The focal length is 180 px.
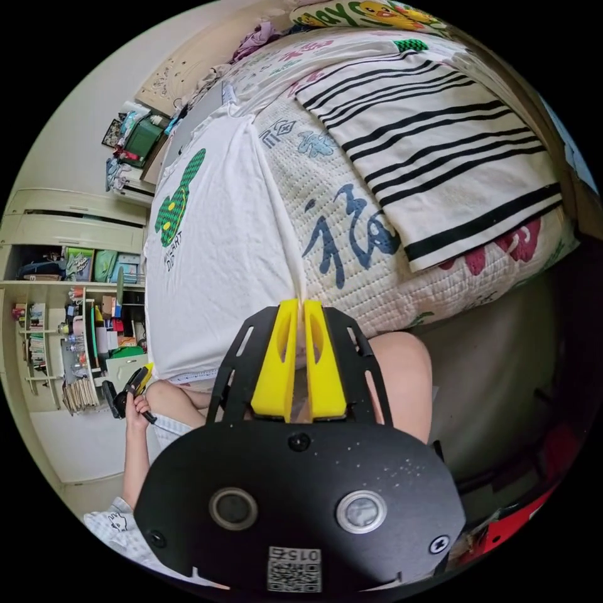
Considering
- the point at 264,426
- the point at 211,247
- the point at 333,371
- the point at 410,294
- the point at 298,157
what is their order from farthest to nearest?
the point at 211,247 → the point at 298,157 → the point at 410,294 → the point at 333,371 → the point at 264,426

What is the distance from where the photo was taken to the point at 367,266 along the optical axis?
165 mm

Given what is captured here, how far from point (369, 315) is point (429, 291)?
7.0cm

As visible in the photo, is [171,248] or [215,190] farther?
[171,248]

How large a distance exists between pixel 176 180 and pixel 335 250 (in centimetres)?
59.1

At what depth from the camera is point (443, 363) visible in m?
0.538

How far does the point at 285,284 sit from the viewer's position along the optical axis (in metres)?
0.199

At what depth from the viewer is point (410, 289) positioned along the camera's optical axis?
15.8cm

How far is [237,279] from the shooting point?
0.227 meters

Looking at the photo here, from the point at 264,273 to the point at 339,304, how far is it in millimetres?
98

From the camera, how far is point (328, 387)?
0.065m

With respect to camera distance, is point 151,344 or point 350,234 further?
point 151,344

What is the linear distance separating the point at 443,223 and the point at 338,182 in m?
0.121

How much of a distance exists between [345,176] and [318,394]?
0.218 m

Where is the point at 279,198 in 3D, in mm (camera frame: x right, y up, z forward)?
(-31, 140, 207)

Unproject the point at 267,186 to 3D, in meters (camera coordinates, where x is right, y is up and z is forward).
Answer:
(-0.050, 0.169, 0.215)

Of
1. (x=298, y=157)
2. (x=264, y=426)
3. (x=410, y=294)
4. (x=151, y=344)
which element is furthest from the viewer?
(x=151, y=344)

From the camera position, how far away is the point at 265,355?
0.261 feet

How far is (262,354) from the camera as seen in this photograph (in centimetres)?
8.0

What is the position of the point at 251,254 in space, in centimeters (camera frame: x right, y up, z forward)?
(-6.7, 6.6, 21.9)

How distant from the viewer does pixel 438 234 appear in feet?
0.410

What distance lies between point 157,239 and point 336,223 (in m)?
0.563

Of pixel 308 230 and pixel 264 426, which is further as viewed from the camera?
pixel 308 230
